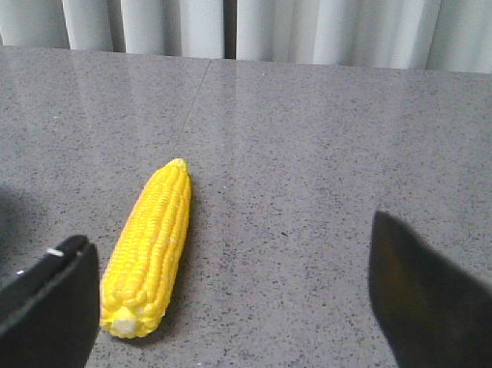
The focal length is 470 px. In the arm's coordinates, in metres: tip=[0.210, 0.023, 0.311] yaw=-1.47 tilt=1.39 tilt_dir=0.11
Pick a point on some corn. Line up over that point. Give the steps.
Corn: pixel (149, 248)
Going straight down, the gripper lands: below the image
Offset right in the image ≈ -0.064 m
Offset up in the image ≈ 0.154 m
Image right, in the arm's axes = (cos(yaw), sin(yaw)) = (cos(-1.47), sin(-1.47)) = (0.101, -0.995)
Image up, in the arm's axes = (-sin(yaw), cos(yaw)) = (0.995, 0.101)
Move = offset right · image right + offset up · image up = -0.064 · (0.101, -0.995) + 0.154 · (0.995, 0.101) = (0.147, 0.079) m
New position = tip + move = (0.210, 0.023) + (0.147, 0.079) = (0.357, 0.102) m
Distance to move = √(0.147² + 0.079²) = 0.167 m
Lined up already (within 0.02 m)? 0.167 ≥ 0.02, so no
